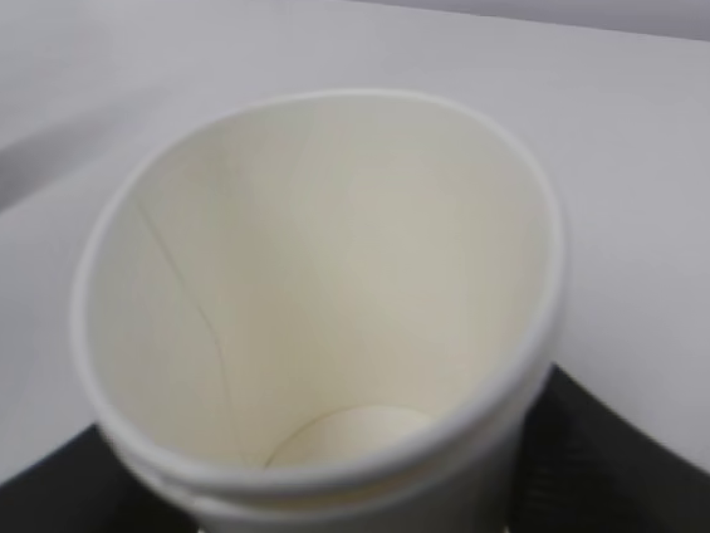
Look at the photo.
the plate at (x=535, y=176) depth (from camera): not found
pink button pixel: not in view
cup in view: yes
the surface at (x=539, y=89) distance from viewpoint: 0.294 metres
